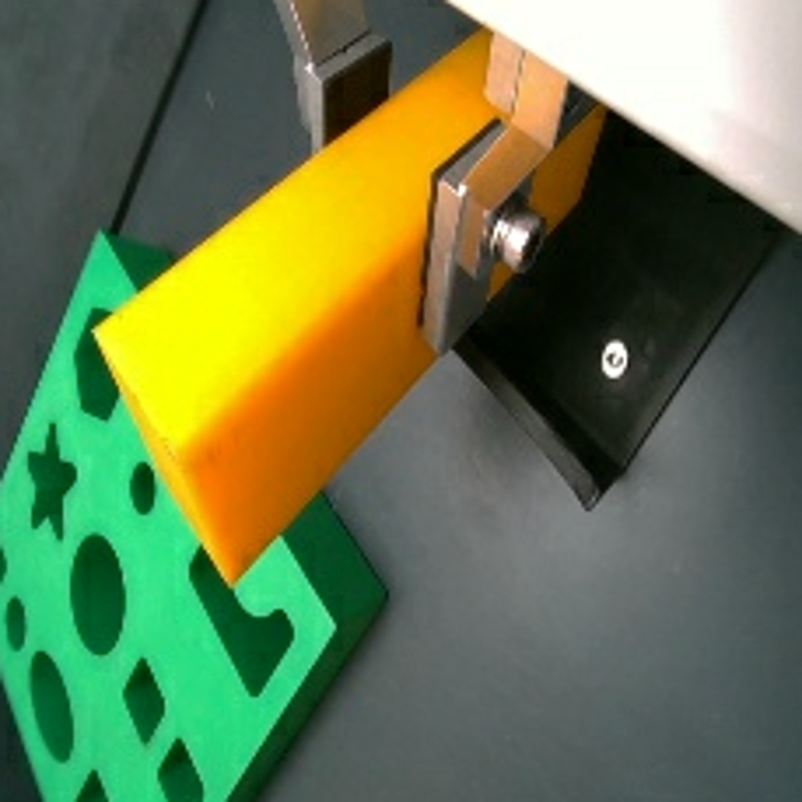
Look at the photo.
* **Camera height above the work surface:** 25.1 centimetres
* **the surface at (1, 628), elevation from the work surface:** 4.9 centimetres
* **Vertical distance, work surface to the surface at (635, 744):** 0.0 centimetres
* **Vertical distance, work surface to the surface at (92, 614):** 3.9 centimetres
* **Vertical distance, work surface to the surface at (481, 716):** 0.0 centimetres
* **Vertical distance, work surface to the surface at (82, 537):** 5.0 centimetres
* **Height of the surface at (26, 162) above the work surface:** 5.3 centimetres
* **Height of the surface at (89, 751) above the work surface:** 5.0 centimetres
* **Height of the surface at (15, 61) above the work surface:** 7.0 centimetres
